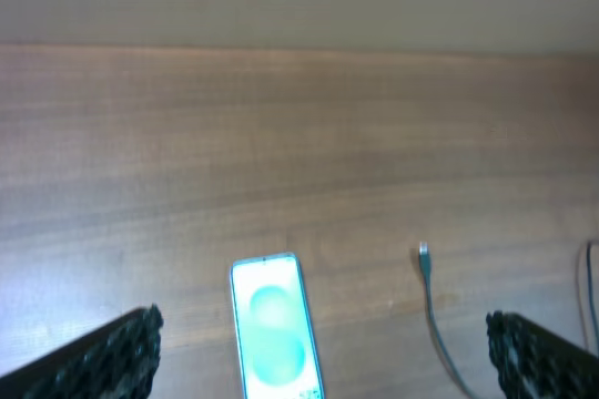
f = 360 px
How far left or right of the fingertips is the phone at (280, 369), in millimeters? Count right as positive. -47
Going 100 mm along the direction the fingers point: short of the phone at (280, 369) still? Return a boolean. True
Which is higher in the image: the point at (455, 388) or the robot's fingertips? The robot's fingertips
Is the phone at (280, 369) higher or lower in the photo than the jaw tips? Lower
